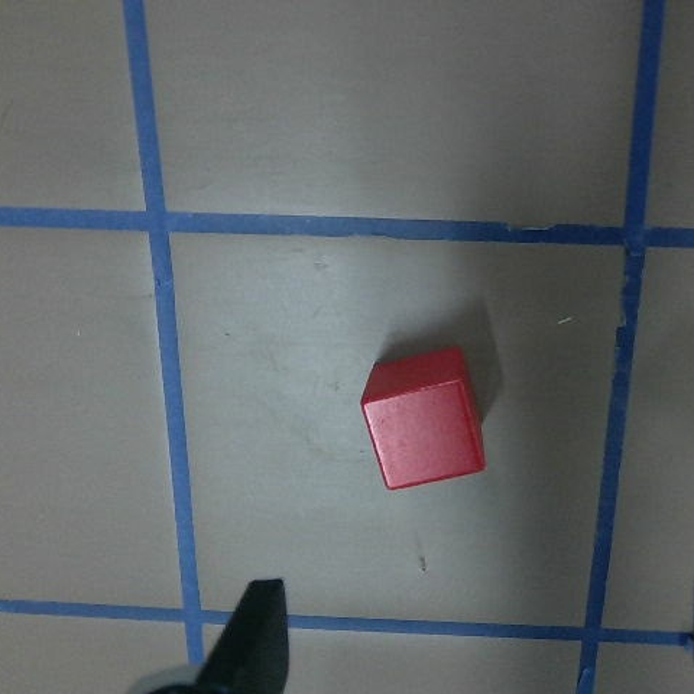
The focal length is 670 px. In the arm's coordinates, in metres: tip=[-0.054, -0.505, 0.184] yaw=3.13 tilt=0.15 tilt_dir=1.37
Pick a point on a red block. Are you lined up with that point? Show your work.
Red block: at (418, 398)
Where the gripper would land: (470, 386)
Offset right in the picture ≈ -0.024 m
Offset up in the picture ≈ -0.002 m
Picture right, in the arm's axes = (cos(yaw), sin(yaw)) = (cos(3.13), sin(3.13)) = (-1.000, 0.012)
Picture up, in the arm's axes = (-sin(yaw), cos(yaw)) = (-0.012, -1.000)
Move = offset right × picture right + offset up × picture up = -0.024 × (-1.000, 0.012) + (-0.002) × (-0.012, -1.000) = (0.024, 0.002) m
Goal = tip + move = (-0.054, -0.505) + (0.024, 0.002) = (-0.030, -0.503) m
Distance to move = √(0.024² + 0.002²) = 0.024 m
Lined up (within 0.02 m)? 0.024 ≥ 0.02, so no
